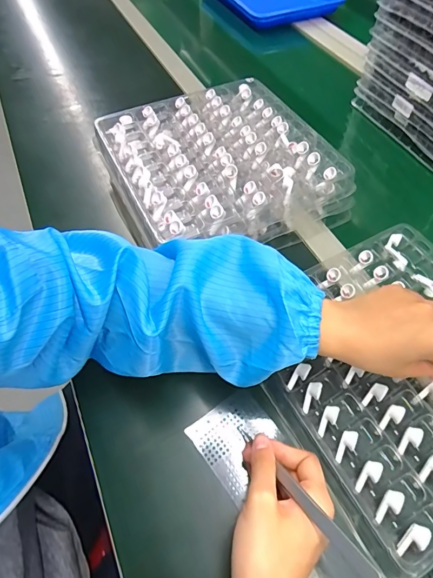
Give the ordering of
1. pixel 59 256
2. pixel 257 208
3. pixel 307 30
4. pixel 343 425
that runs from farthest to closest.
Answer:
pixel 307 30, pixel 257 208, pixel 343 425, pixel 59 256

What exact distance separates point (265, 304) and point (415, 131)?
45.3cm

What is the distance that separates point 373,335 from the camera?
285 millimetres

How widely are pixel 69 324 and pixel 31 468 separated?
0.157 metres

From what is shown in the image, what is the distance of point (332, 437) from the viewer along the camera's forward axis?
1.120ft

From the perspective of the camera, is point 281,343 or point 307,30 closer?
point 281,343

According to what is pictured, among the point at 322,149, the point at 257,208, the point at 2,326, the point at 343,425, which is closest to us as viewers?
the point at 2,326

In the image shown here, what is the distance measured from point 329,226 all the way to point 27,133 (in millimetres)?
506

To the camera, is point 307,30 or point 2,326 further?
point 307,30

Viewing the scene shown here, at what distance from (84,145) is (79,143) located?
1.5 cm

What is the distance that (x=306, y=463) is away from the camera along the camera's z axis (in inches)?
11.84

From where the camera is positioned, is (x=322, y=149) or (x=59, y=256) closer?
(x=59, y=256)

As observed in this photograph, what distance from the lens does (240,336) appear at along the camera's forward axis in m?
0.312

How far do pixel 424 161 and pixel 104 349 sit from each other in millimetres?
530

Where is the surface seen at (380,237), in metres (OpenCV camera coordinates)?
(0.199, -0.062, 0.445)

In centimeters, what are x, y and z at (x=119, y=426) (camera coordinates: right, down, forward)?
(-8.7, 12.5, 36.6)

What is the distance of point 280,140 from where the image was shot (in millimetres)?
493

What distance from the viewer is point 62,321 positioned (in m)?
0.283

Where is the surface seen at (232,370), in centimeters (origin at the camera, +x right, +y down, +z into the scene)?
(1.4, 6.7, 32.3)

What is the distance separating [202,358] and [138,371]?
0.197ft

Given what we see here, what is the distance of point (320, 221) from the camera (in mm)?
475

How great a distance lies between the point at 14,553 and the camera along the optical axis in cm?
37.5

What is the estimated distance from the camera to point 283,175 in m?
0.433
